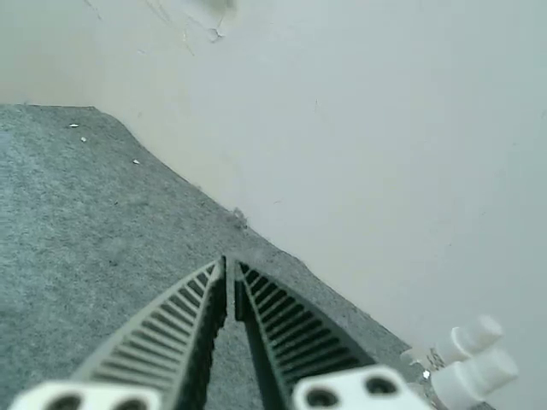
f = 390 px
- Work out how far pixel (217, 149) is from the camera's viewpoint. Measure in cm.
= 53.6
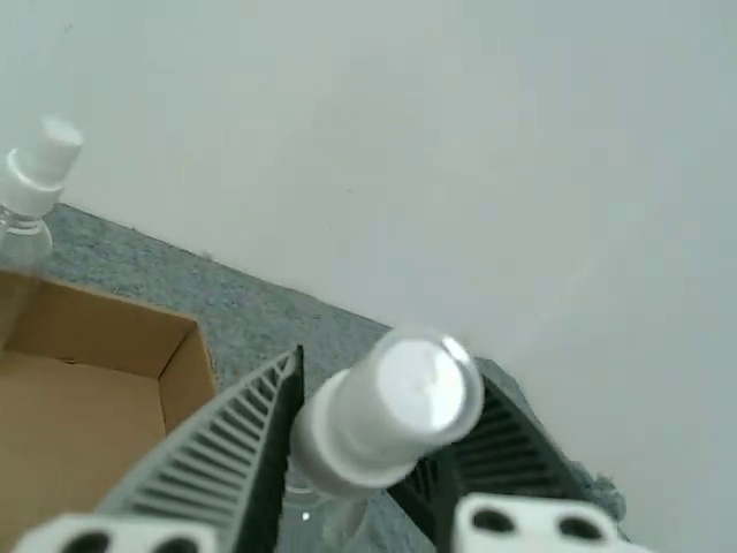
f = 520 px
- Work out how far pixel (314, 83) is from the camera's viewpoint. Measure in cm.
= 50.5
